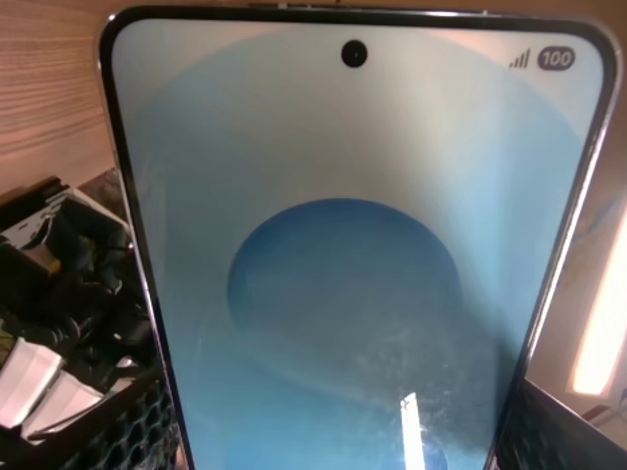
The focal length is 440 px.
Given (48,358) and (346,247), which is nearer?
(346,247)

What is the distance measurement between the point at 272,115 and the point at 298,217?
0.02 meters

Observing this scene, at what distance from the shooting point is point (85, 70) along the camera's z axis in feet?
1.46

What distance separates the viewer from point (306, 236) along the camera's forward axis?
7.7 cm

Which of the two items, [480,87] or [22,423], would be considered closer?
[480,87]

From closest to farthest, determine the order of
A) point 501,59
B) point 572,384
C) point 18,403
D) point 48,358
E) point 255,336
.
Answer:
point 501,59 < point 255,336 < point 48,358 < point 18,403 < point 572,384

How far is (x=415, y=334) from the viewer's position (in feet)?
0.28

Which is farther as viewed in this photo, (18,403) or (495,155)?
(18,403)

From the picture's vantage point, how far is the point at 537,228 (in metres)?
0.07

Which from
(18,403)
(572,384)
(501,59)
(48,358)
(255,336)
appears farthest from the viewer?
(572,384)

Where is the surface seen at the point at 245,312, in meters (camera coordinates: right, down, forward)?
(-0.013, 0.015, 0.084)

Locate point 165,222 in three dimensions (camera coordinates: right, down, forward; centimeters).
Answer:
(-2.6, -0.2, 7.8)

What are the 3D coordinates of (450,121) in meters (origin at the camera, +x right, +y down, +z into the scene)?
(0.022, -0.018, 0.067)

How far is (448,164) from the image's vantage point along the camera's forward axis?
0.229 feet

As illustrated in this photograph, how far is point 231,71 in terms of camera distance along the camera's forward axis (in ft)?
0.22

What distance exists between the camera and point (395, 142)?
0.07 meters

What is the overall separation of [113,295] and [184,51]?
47.2 cm

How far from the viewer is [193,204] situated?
76 mm

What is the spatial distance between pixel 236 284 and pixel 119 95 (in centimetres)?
3.7

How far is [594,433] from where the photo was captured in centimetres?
6.3

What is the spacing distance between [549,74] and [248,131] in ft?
0.15

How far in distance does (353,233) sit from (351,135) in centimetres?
1.7

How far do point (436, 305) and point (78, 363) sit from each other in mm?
485
